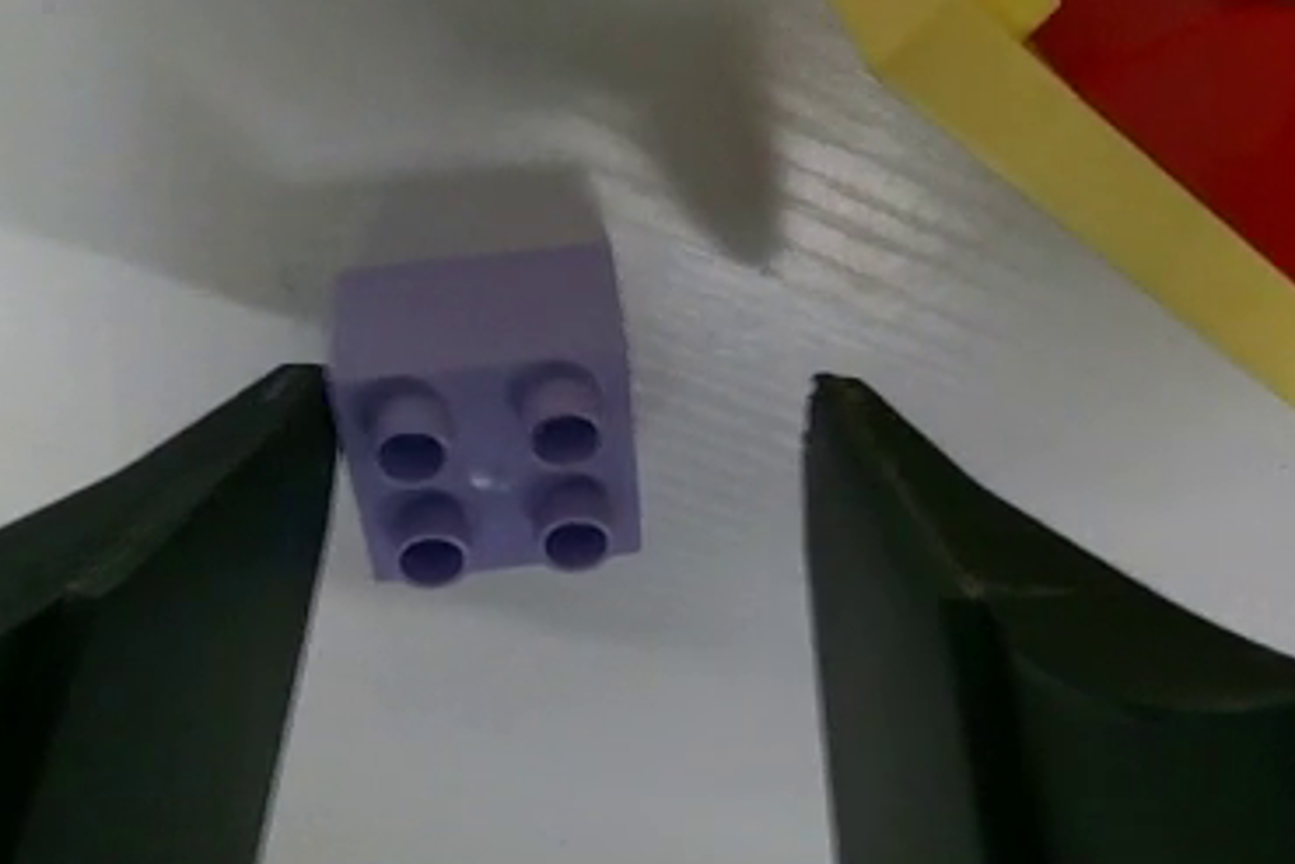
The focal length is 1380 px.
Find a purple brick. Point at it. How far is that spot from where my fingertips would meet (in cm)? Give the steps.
Where the fingertips would meet: pixel (546, 404), depth ~ 14.9 cm
Purple brick: pixel (481, 386), depth ~ 14.1 cm
Ahead = object depth - fingertip depth = 14.1 - 14.9 = -0.8 cm
Right of the fingertips ~ -0.6 cm
Down from the fingertips ~ -0.3 cm
Distance = sqrt(ahead**2 + right**2 + down**2) = sqrt((-0.8)**2 + (-0.6)**2 + (-0.3)**2) = 1.0 cm
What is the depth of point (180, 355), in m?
0.16
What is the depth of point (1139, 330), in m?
0.17
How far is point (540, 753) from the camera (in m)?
0.21
